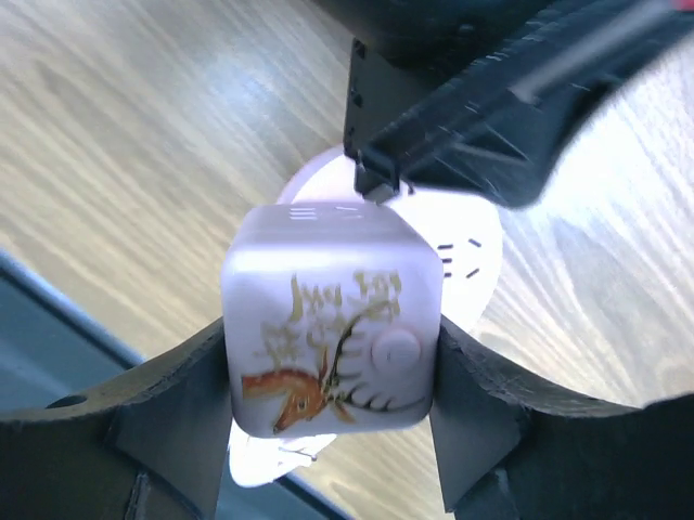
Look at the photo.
How far back from the lens is the spot at pixel (449, 419)?
1. 10.5cm
2. 4.9cm
3. 22.3cm
=> 1
farther from camera: the spot at pixel (517, 105) or the spot at pixel (217, 28)?
1. the spot at pixel (217, 28)
2. the spot at pixel (517, 105)
=> 1
Ranking the spot at pixel (257, 249) and the spot at pixel (107, 22) by distance from the camera, which comes out farther?
1. the spot at pixel (107, 22)
2. the spot at pixel (257, 249)
=> 1
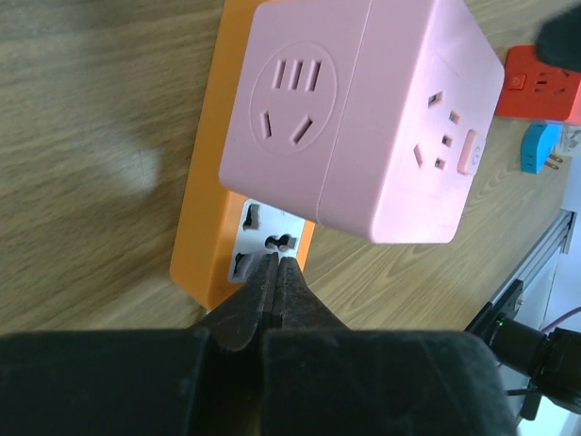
How far back from the lens is the spot at pixel (63, 421)?
1. 1.5cm
2. 2.9cm
3. 10.5cm
4. 5.5cm
=> 2
farther from camera: the spot at pixel (201, 3) or the spot at pixel (341, 89)?
1. the spot at pixel (341, 89)
2. the spot at pixel (201, 3)
=> 2
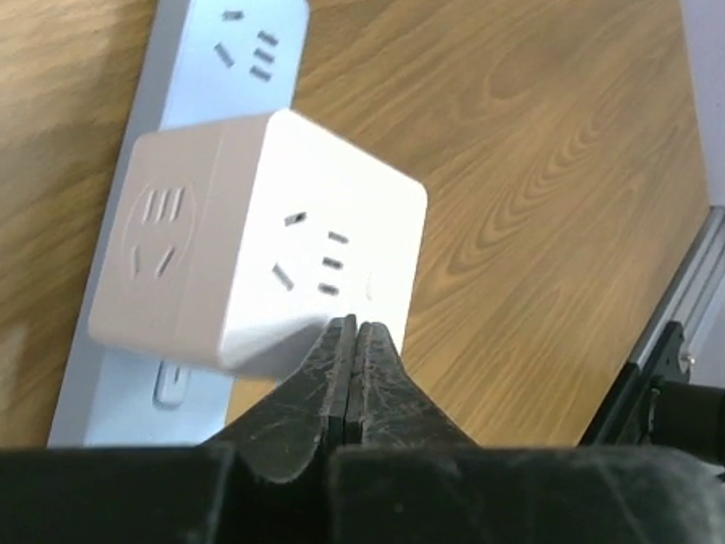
How far back from the lens is the spot at pixel (290, 250)?
1. 13.9cm
2. 7.1cm
=> 1
farther from camera: the spot at pixel (617, 125) or the spot at pixel (322, 5)?
1. the spot at pixel (322, 5)
2. the spot at pixel (617, 125)
=> 2
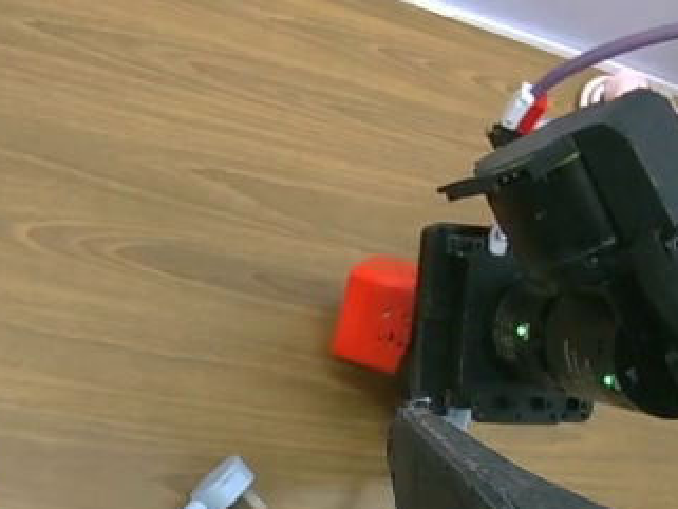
How far back from the lens is the spot at pixel (269, 60)?
1. 15.8cm
2. 133.8cm
3. 65.6cm
4. 32.2cm
=> 3
farther from camera: the spot at pixel (529, 379) or the spot at pixel (290, 17)?
1. the spot at pixel (290, 17)
2. the spot at pixel (529, 379)
=> 1
